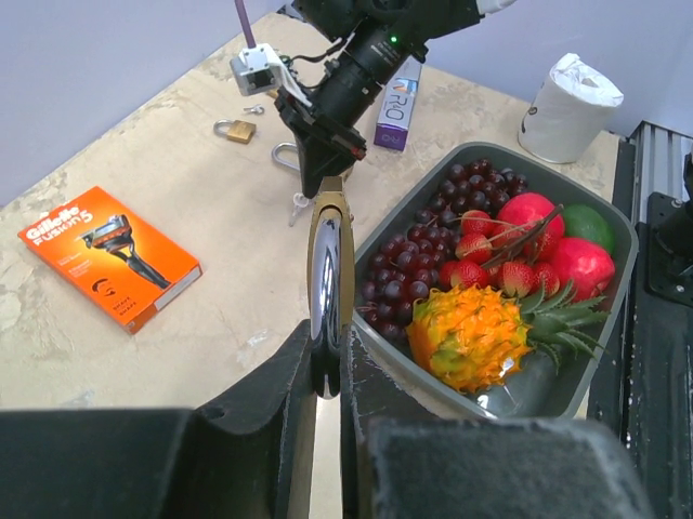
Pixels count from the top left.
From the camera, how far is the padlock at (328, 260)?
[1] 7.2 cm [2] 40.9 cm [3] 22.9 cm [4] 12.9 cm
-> 4
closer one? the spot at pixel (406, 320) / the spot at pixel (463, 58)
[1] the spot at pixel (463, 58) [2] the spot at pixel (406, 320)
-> 2
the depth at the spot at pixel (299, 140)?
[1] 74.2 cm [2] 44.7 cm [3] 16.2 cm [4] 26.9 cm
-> 2
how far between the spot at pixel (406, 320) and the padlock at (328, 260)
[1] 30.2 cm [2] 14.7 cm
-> 1
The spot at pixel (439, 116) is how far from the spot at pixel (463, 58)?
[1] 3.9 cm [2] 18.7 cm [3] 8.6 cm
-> 2
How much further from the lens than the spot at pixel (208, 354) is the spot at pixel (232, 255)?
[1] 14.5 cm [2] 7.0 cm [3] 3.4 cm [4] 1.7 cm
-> 2
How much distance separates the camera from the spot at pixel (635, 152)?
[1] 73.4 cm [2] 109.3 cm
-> 1
